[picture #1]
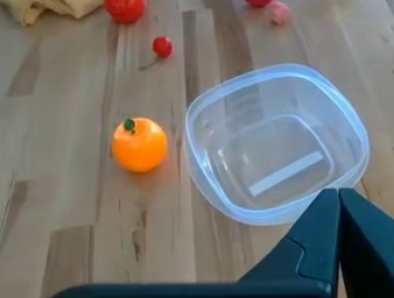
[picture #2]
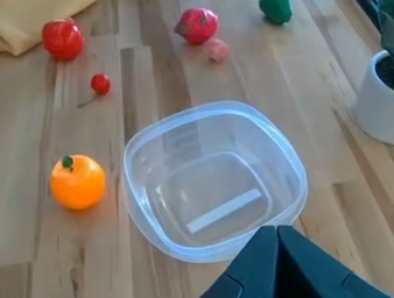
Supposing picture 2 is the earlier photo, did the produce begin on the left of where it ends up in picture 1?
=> Yes
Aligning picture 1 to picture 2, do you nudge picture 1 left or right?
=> Left
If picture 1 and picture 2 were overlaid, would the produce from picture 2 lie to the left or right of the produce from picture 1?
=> Left
